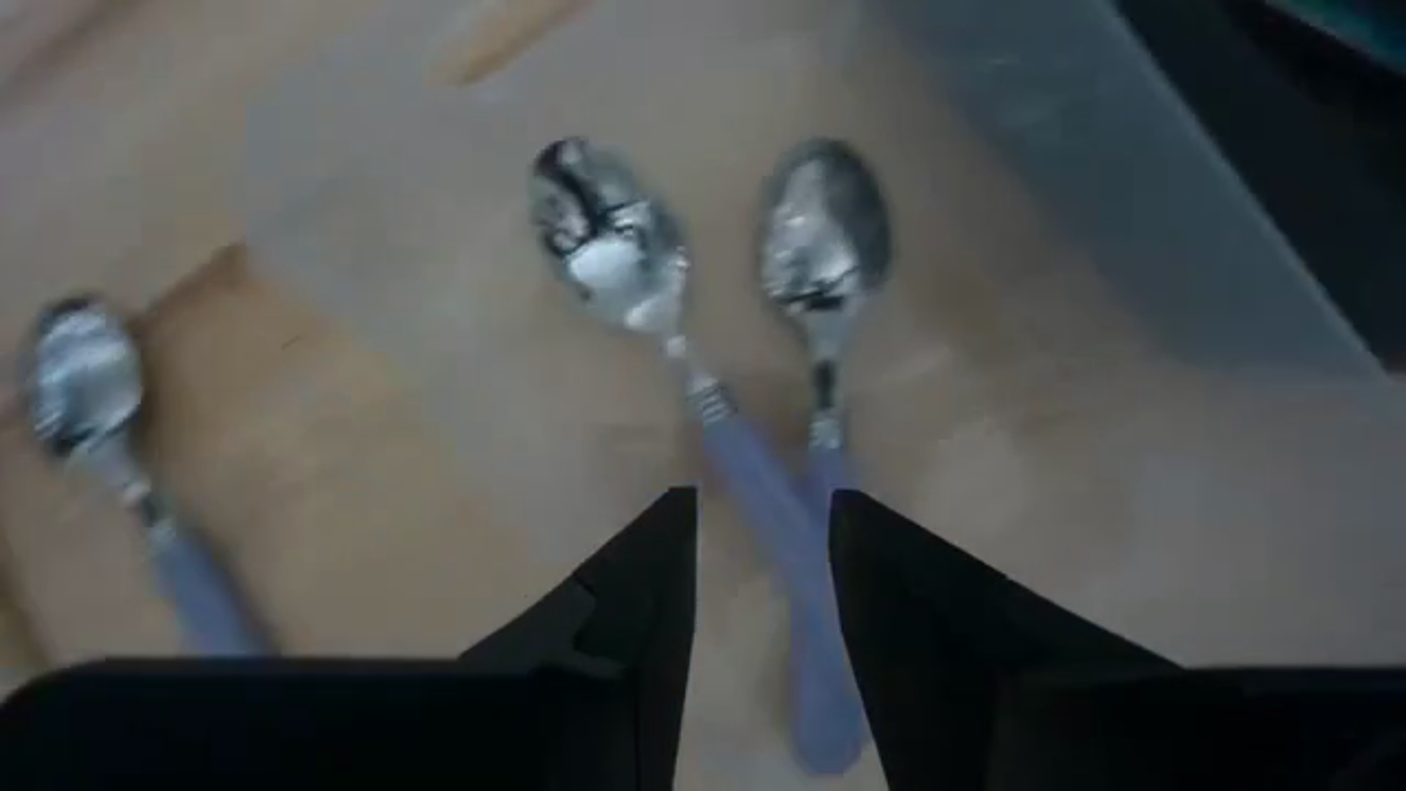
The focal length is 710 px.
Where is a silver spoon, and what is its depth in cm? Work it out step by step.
Position in the image: (607, 227)
Endpoints: (564, 141), (854, 718)
Apparent size = sqrt((854 - 564)**2 + (718 - 141)**2) = 646 px
Actual size ~ 17.3 cm
Depth = focal length * actual size / apparent size = 710 * 17.3 / 646 = 19.0 cm
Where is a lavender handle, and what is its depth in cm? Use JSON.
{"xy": [827, 734], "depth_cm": 18.8}
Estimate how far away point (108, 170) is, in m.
0.198
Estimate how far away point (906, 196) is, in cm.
19.2
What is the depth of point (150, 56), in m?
0.198
